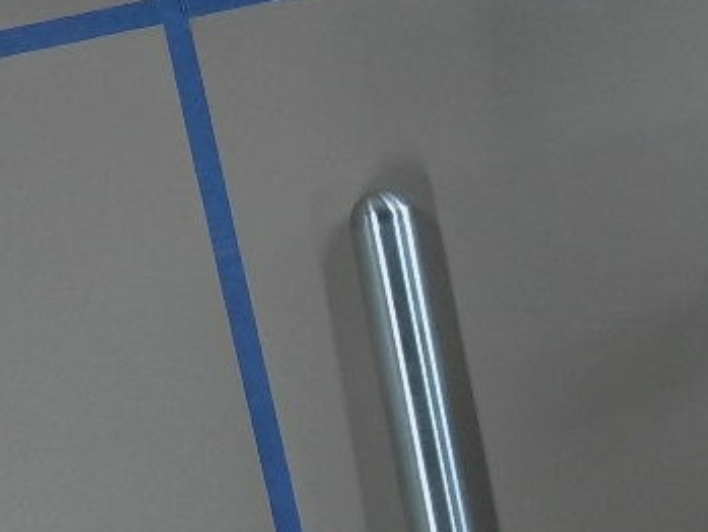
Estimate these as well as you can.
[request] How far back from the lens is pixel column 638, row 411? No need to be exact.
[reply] 0.38 m.
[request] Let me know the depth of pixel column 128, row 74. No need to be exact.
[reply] 0.35 m.
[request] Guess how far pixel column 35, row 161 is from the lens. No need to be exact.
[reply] 0.35 m.
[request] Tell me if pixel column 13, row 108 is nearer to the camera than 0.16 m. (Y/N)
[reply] N.
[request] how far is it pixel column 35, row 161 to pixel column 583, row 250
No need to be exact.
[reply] 0.21 m.
